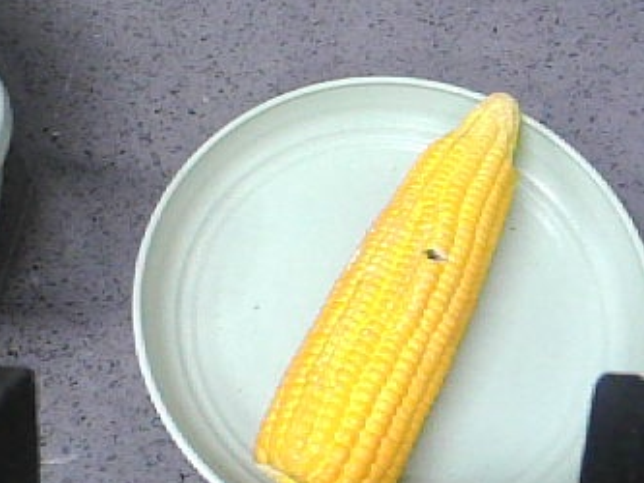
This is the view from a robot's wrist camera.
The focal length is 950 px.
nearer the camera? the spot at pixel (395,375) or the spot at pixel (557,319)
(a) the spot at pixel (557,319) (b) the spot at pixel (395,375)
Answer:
b
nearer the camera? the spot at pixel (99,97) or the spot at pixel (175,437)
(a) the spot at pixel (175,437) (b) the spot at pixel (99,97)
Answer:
a
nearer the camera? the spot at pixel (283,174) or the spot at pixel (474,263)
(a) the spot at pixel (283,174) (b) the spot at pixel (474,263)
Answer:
b
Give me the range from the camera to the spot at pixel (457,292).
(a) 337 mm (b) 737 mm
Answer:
a
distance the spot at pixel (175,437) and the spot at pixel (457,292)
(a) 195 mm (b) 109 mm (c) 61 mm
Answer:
b
